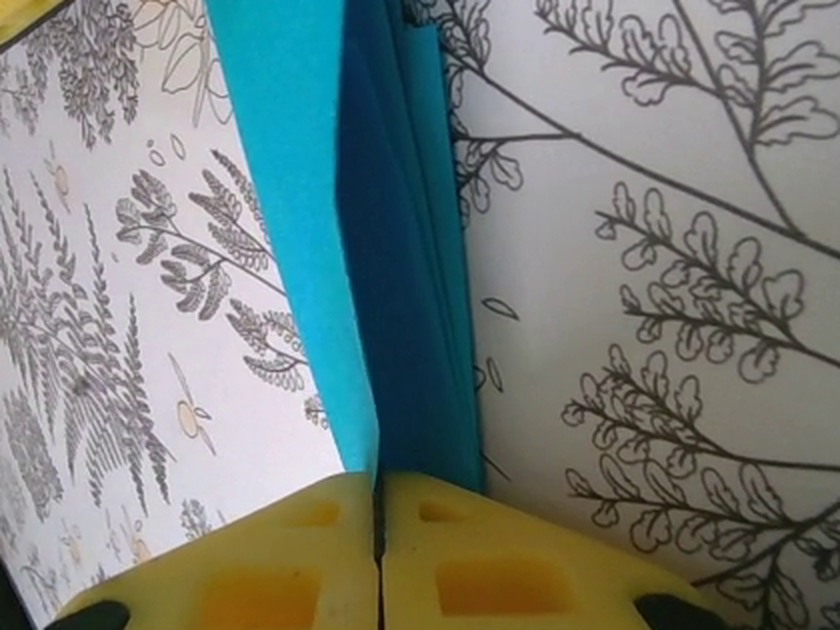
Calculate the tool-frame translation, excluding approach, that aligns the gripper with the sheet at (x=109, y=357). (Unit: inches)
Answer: Left: 2.6 inches / down: 1.7 inches
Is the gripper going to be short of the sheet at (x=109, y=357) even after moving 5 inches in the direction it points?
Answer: No
